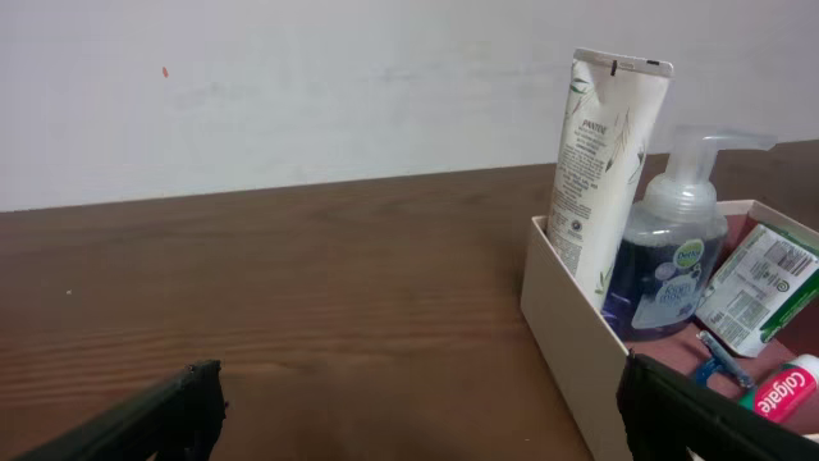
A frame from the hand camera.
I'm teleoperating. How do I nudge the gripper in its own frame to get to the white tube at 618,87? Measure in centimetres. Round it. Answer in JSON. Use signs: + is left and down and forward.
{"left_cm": -12, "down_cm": -4, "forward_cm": 18}
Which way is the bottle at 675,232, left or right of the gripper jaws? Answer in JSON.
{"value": "right"}
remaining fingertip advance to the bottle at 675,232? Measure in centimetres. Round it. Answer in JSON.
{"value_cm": 18}
